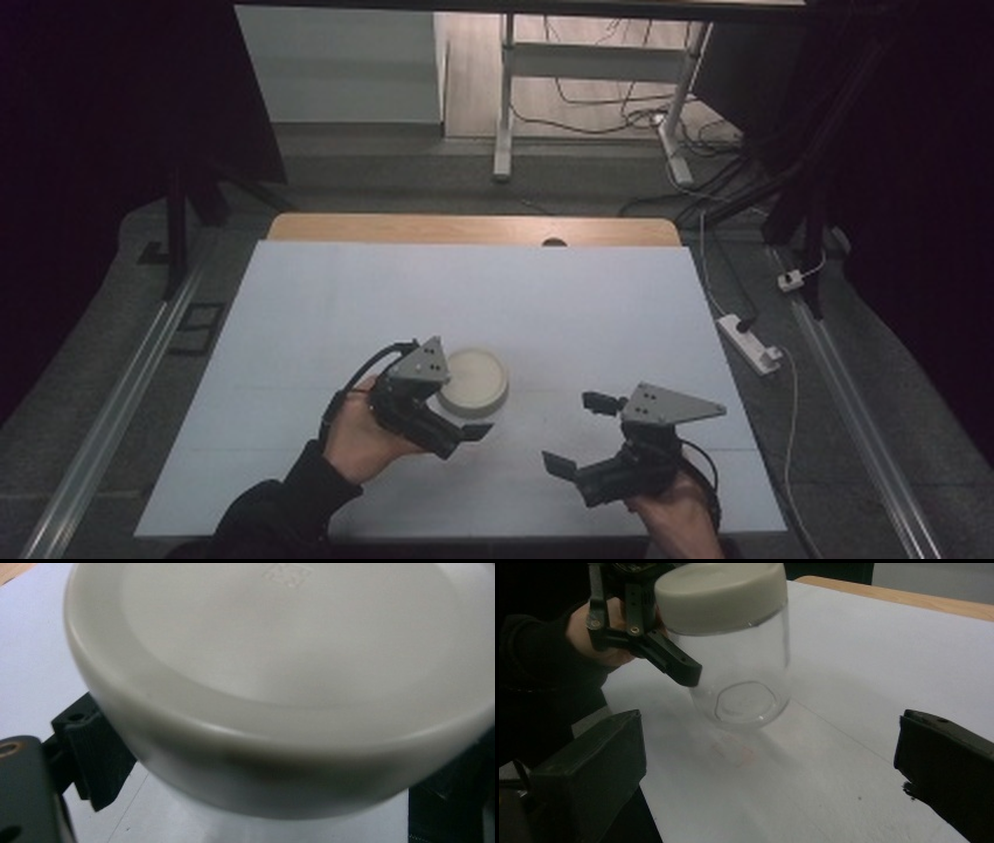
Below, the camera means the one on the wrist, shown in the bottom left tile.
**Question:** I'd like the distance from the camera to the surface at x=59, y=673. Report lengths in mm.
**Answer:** about 252 mm

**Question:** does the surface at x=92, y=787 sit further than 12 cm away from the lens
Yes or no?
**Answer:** no

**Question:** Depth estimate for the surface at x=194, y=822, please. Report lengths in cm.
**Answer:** about 19 cm

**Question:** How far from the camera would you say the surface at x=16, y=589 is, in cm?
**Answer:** about 32 cm

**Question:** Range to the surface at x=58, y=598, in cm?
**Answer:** about 31 cm

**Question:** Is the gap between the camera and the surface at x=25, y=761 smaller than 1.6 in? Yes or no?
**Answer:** no

